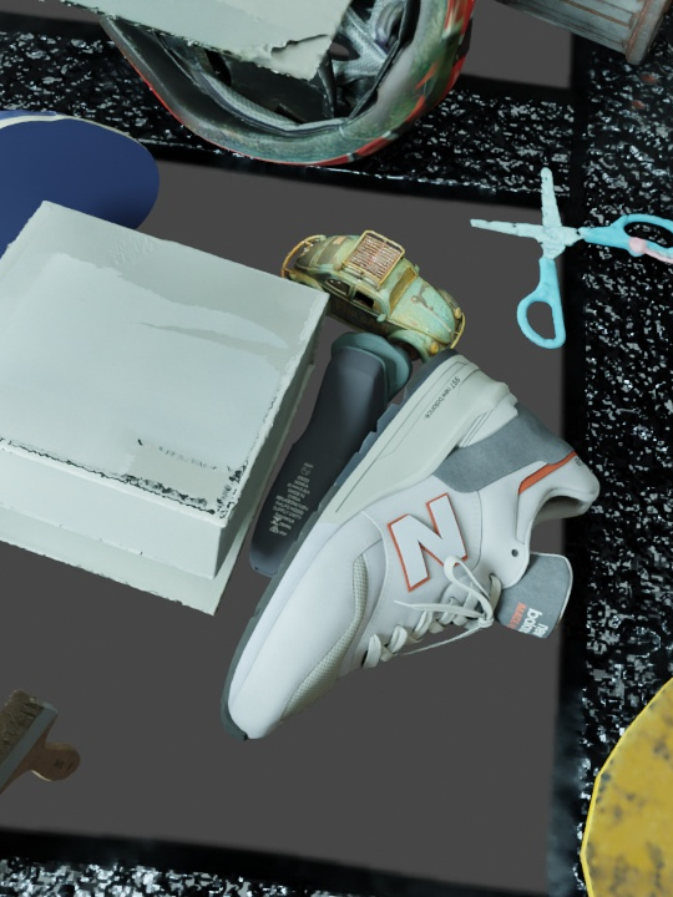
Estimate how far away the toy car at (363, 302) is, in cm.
65.3
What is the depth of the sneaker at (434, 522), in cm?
56.5
